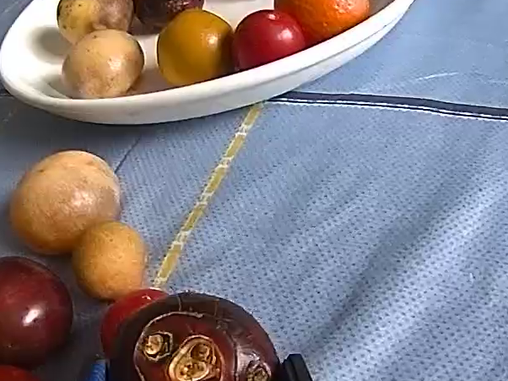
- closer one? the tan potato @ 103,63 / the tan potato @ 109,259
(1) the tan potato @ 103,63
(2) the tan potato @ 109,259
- 2
